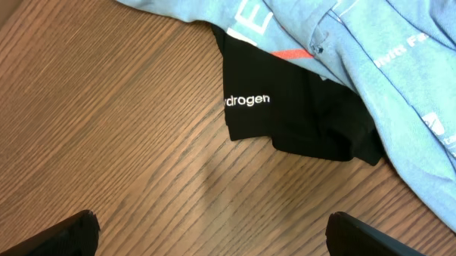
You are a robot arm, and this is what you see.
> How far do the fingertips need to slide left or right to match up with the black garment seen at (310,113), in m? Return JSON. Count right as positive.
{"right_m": 0.084}
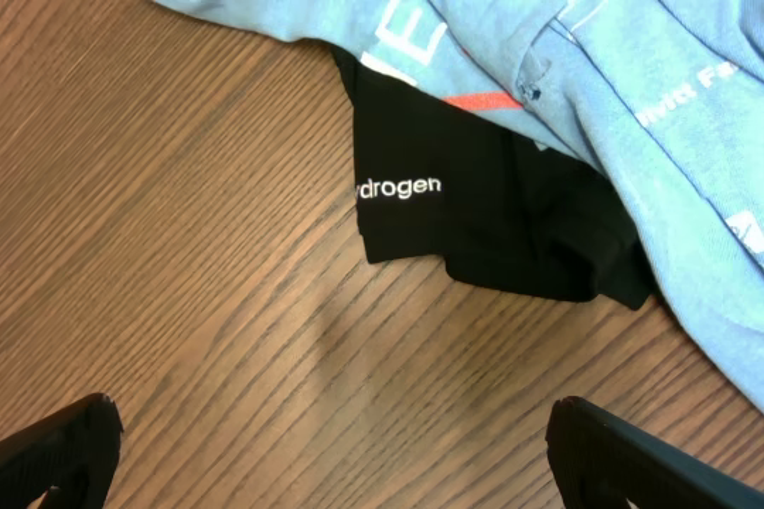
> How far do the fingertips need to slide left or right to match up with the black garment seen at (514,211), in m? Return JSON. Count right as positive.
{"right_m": 0.083}
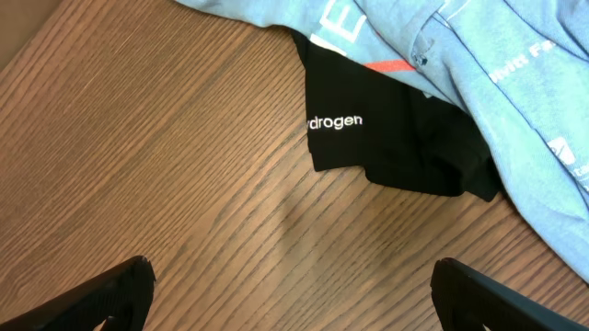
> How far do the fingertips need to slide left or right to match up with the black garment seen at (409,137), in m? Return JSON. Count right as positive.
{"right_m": 0.083}
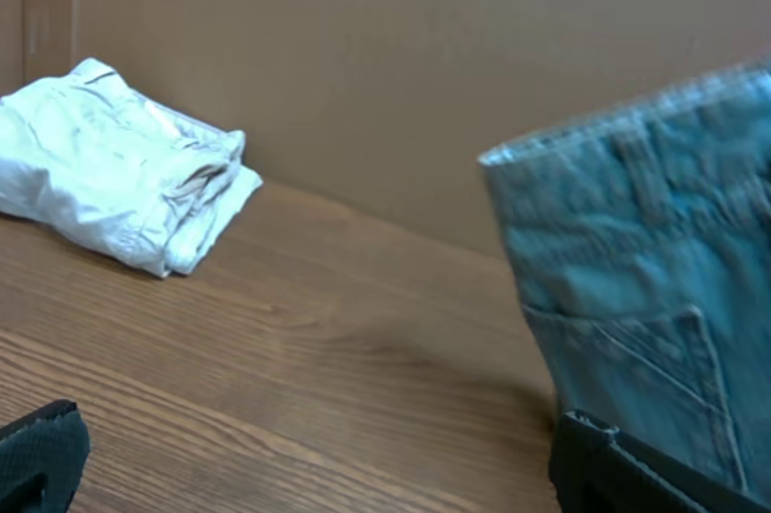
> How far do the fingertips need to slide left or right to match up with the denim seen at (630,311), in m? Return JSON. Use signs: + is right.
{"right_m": 0.158}
